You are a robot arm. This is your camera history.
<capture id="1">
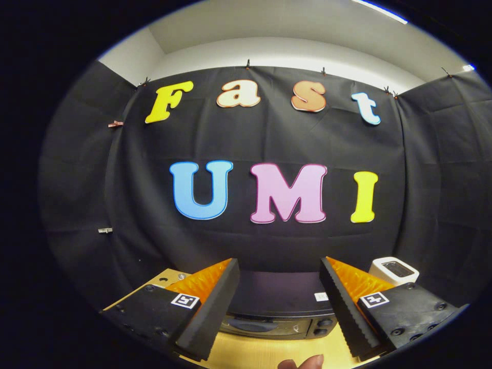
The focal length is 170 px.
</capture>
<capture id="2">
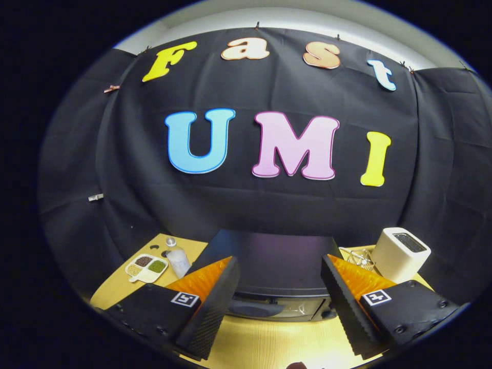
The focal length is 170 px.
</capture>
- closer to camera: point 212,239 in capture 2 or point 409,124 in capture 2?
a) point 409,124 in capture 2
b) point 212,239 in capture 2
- b
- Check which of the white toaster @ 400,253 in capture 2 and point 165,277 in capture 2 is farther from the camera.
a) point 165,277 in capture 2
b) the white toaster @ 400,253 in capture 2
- a
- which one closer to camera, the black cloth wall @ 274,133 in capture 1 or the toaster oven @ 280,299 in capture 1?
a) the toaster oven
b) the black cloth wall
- a
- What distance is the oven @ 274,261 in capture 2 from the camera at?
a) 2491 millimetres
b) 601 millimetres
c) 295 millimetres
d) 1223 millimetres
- c
